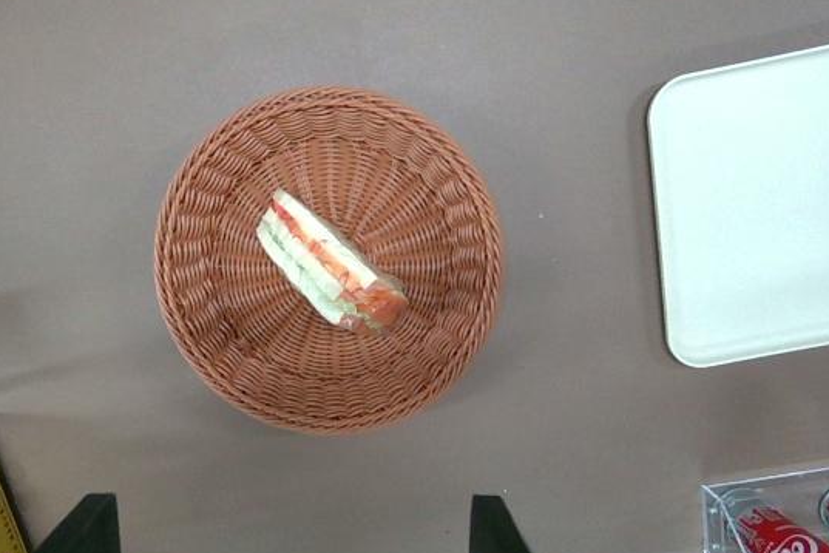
If your backpack had only a little room left, which would be harder to squeeze in: the round reddish-brown wicker basket located at column 203, row 322 or the wrapped triangular sandwich?
the round reddish-brown wicker basket

Is this statement false or true: the round reddish-brown wicker basket located at column 203, row 322 is larger than the wrapped triangular sandwich in real life?
true

Would turning the camera left swing it toward or away from the round reddish-brown wicker basket located at column 203, row 322?
toward

